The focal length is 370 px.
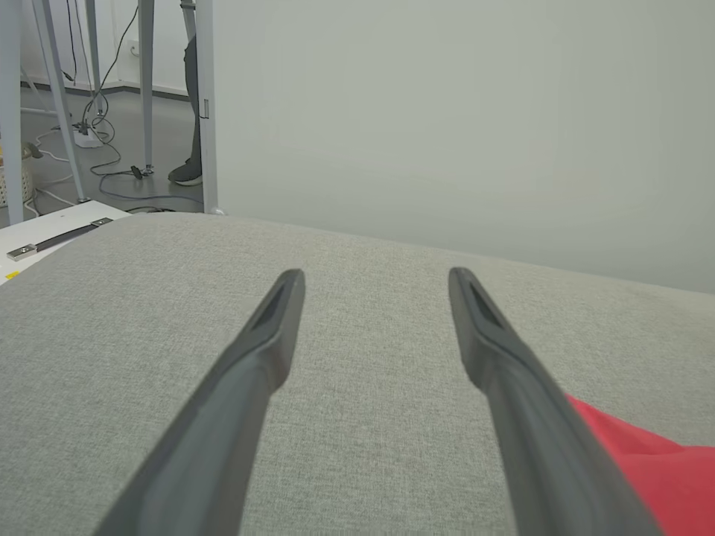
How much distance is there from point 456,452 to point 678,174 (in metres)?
0.639

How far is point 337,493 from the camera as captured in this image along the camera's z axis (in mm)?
194

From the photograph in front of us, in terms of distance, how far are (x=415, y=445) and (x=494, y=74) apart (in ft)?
1.744

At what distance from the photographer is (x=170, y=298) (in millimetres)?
301

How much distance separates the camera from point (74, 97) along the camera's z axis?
83.36 inches

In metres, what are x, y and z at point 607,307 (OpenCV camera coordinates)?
(0.274, 0.044, 0.392)

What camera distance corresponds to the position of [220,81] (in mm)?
584

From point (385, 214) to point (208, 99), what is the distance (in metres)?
0.363

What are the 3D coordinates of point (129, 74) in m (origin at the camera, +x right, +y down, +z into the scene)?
(-1.560, -1.328, 2.405)

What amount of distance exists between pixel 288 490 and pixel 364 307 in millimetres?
161

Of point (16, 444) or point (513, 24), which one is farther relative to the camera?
point (513, 24)

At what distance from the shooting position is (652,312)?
403mm

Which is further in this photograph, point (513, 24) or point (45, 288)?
point (513, 24)

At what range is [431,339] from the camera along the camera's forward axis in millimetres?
300

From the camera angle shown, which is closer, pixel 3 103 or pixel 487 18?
pixel 487 18

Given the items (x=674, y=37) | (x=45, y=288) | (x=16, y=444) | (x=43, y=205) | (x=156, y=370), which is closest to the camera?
(x=16, y=444)

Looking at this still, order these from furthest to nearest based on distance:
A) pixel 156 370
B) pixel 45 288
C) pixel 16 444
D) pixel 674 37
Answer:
pixel 674 37, pixel 45 288, pixel 156 370, pixel 16 444

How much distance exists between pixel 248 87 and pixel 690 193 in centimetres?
75.6

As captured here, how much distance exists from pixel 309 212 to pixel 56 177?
43.04 inches

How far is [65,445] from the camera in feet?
0.633

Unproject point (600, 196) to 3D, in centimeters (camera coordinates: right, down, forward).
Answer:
(41.3, -12.3, 60.2)

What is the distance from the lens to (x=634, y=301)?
0.421m

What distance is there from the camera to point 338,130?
0.602m
